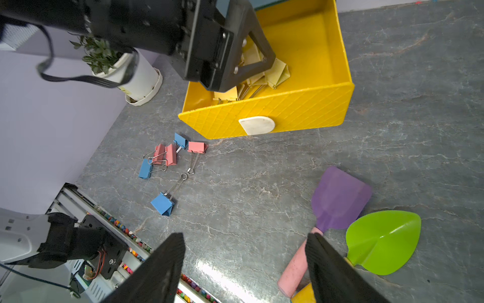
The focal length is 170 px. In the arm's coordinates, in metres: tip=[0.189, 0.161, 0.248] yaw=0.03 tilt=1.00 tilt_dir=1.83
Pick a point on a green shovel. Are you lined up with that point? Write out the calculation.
Green shovel: pixel (383, 242)
Going straight down, the gripper lands at: (289, 246)
Error right in the picture ≈ 0.136 m
Error up in the picture ≈ 0.007 m
Picture right, in the arm's axes = (cos(yaw), sin(yaw)) = (cos(0.03), sin(0.03)) = (1.000, 0.030)
Picture up, in the arm's axes = (-sin(yaw), cos(yaw)) = (-0.030, 1.000)
Move = error right × picture right + error up × picture up = 0.136 × (1.000, 0.030) + 0.007 × (-0.030, 1.000) = (0.136, 0.011) m
Goal = tip + move = (0.189, 0.161) + (0.136, 0.011) = (0.325, 0.172) m
Length of the move = √(0.136² + 0.011²) = 0.136 m
Lined up (within 0.02 m)? 0.136 ≥ 0.02, so no
